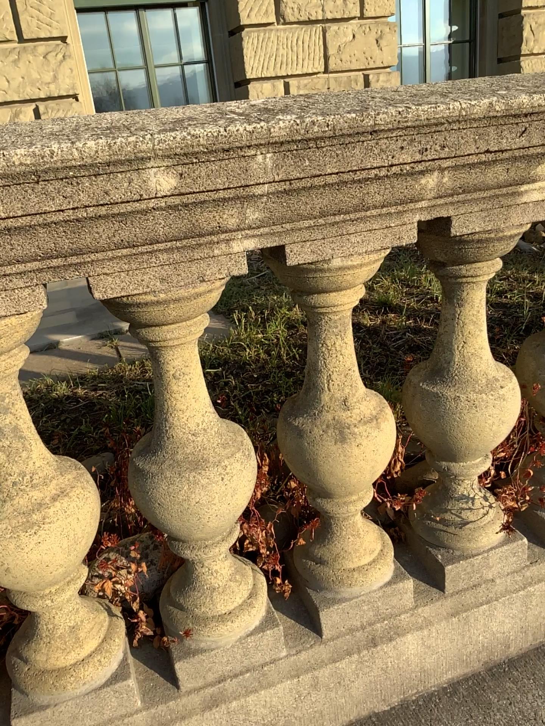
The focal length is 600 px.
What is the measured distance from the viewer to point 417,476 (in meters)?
1.27

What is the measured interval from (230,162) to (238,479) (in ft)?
1.59

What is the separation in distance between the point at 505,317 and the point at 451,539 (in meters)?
1.13

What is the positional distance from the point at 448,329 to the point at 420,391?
120 millimetres

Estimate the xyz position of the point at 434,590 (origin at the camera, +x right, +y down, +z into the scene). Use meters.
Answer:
(0.31, 0.44, 1.13)

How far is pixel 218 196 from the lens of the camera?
27.2 inches

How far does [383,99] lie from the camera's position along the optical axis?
713 millimetres

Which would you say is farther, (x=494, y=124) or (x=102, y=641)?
(x=102, y=641)

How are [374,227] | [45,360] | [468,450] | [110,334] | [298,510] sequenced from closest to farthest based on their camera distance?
[374,227] → [468,450] → [298,510] → [45,360] → [110,334]

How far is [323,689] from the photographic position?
3.50 ft

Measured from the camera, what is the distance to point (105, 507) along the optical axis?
1099 millimetres

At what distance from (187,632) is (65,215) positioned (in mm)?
716

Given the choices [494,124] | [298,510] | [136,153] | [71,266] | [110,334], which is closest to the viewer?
[136,153]

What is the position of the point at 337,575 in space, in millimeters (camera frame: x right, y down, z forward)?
(119, 396, 1081)

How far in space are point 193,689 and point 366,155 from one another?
2.87 feet

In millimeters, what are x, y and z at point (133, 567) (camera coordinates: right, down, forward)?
(-251, 387, 1100)

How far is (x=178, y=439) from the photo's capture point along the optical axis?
0.89 metres

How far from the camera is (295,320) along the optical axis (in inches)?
85.1

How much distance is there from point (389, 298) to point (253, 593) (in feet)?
4.59

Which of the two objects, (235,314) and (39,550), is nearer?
(39,550)

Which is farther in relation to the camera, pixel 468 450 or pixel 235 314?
pixel 235 314

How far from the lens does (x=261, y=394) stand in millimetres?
1759

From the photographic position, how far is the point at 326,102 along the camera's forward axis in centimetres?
69
